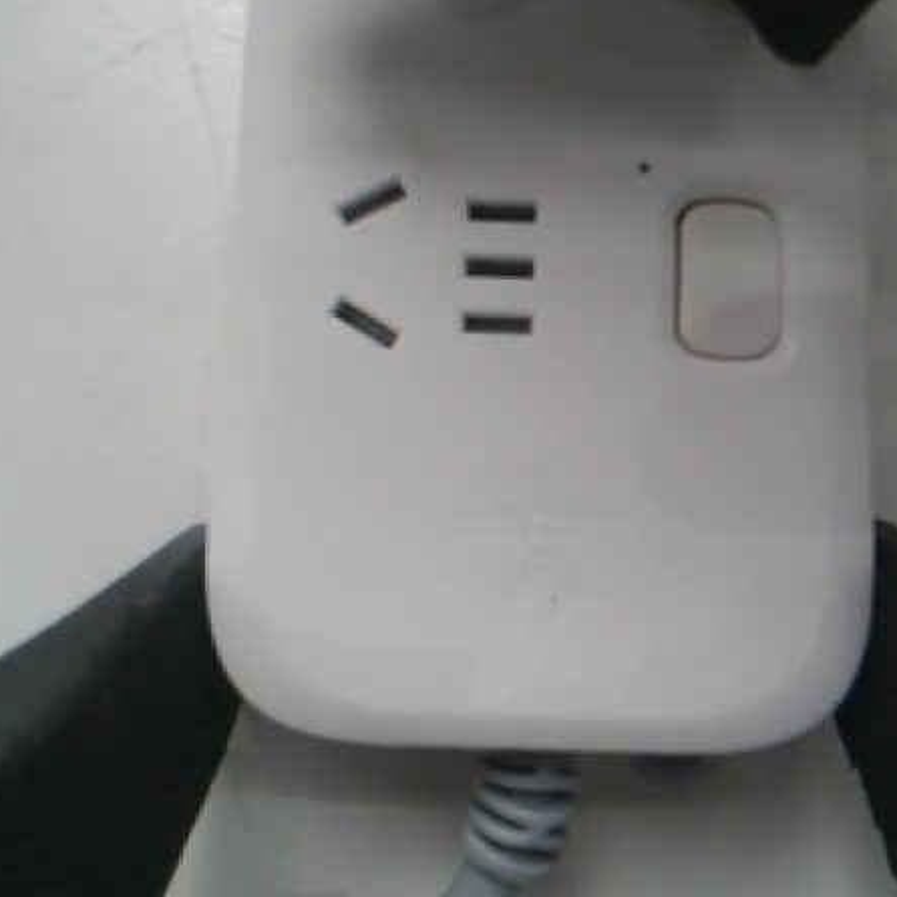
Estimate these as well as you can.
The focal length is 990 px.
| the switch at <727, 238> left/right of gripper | right |
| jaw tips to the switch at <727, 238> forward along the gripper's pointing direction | 0.3 in |
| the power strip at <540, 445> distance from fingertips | 1.1 in |
